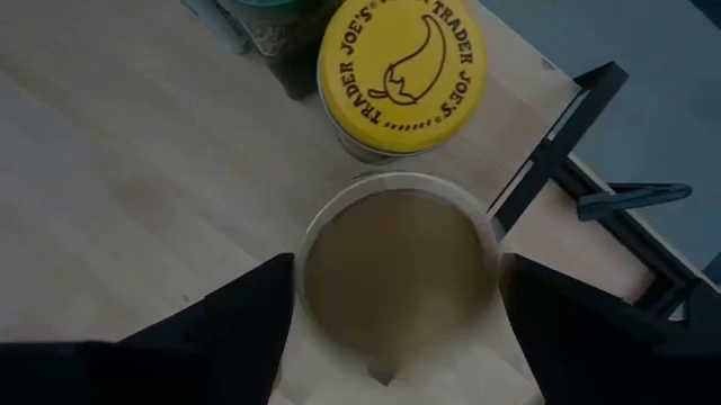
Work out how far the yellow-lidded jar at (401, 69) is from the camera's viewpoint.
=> In camera coordinates, the yellow-lidded jar at (401, 69) has a depth of 0.103 metres.
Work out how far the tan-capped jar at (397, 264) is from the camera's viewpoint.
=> In camera coordinates, the tan-capped jar at (397, 264) has a depth of 0.109 metres.
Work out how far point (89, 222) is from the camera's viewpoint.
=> In camera coordinates, point (89, 222) has a depth of 0.351 metres.
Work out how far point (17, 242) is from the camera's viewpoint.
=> In camera coordinates, point (17, 242) has a depth of 0.351 metres.
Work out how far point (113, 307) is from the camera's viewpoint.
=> In camera coordinates, point (113, 307) has a depth of 0.358 metres.
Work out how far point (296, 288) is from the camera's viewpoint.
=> In camera coordinates, point (296, 288) has a depth of 0.105 metres.
